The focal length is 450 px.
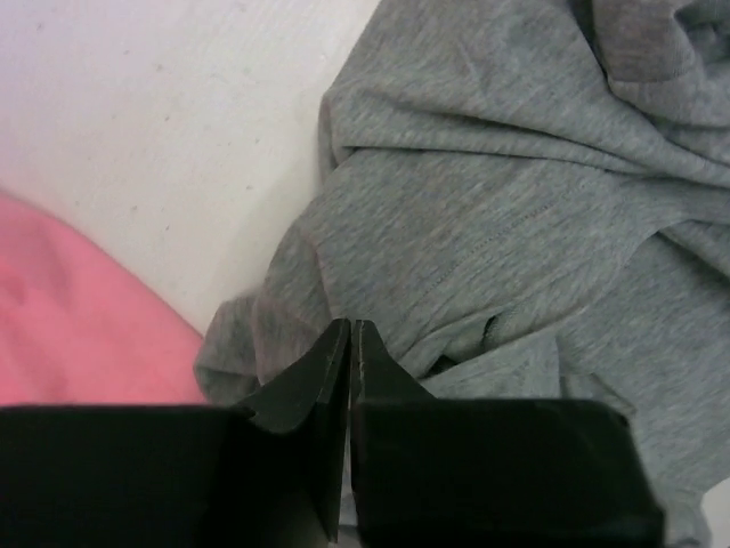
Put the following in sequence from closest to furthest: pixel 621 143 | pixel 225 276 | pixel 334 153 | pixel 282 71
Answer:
pixel 621 143 → pixel 334 153 → pixel 282 71 → pixel 225 276

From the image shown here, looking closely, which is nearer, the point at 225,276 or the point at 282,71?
the point at 282,71

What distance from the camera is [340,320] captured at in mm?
140

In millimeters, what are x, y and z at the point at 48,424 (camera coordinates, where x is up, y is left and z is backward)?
(-11, 25, -34)

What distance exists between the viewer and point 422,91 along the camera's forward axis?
146mm

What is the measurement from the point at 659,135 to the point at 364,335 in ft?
0.387

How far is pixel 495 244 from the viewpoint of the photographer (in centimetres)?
14.8

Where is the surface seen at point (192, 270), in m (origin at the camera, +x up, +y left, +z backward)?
(0.005, 0.085, -0.215)

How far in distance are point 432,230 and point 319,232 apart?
39 millimetres

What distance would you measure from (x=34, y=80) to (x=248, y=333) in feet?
0.484

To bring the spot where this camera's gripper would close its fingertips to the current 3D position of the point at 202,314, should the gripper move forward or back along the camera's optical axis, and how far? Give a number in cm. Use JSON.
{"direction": "forward", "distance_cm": 7.1}

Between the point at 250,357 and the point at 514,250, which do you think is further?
the point at 250,357

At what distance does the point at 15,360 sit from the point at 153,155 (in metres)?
0.127

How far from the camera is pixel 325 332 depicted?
0.422 ft

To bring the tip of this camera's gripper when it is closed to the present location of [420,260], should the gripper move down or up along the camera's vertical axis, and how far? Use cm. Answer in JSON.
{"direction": "up", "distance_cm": 2.3}

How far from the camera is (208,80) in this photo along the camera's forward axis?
0.192 metres

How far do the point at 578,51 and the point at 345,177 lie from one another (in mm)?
85

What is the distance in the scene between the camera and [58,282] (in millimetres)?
207

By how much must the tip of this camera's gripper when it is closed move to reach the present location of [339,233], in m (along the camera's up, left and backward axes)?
(0.033, 0.004, -0.006)

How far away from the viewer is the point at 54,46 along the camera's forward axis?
19.0cm

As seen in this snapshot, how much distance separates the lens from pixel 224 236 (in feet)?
0.690

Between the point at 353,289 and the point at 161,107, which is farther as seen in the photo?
the point at 161,107

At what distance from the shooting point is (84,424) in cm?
3.4

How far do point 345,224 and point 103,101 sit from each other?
13.1cm

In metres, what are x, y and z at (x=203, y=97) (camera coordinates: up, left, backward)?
(0.080, 0.072, -0.194)

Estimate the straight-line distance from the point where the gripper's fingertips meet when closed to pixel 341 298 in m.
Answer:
0.011

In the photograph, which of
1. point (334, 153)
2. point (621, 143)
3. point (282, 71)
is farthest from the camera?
point (282, 71)
